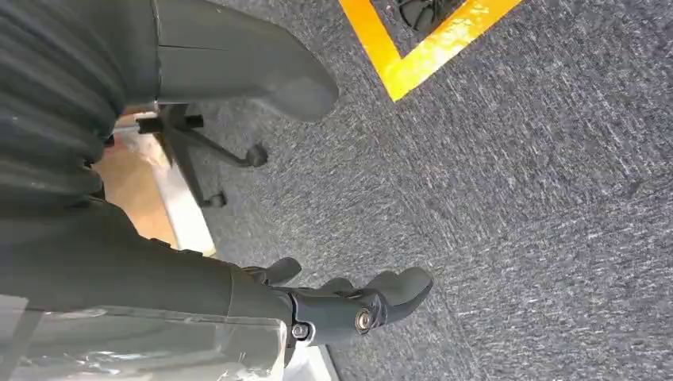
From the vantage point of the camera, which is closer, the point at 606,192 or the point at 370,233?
the point at 606,192

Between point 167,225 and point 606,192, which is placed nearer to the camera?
point 606,192

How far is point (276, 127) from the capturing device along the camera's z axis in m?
1.065

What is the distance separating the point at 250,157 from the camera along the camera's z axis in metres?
1.129

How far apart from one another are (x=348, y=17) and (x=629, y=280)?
29.19 inches

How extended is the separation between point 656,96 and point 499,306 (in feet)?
1.429

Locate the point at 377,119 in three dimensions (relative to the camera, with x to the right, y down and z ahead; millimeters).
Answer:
(95, -171, 797)

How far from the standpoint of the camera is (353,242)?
0.930 m

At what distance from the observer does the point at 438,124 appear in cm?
69.4

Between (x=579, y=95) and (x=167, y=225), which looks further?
(x=167, y=225)

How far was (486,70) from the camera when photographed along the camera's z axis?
0.609 metres

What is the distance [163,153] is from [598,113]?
58.01 inches

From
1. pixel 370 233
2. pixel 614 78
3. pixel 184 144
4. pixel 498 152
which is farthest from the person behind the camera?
pixel 184 144

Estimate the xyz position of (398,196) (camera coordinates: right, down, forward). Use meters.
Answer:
(0.143, 0.008, 0.801)

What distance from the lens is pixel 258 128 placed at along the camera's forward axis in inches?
44.69

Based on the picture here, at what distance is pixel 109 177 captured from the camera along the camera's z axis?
4.614 ft

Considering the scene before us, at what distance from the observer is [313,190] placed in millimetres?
1006

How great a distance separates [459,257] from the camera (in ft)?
2.367

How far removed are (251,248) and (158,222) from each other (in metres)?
0.513

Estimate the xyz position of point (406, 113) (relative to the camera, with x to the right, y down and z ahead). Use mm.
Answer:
(152, -173, 740)

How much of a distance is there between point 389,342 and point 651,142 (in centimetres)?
70.7

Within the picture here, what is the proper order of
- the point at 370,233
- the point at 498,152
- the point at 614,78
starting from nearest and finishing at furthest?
the point at 614,78 → the point at 498,152 → the point at 370,233

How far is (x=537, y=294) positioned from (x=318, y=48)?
2.422 feet
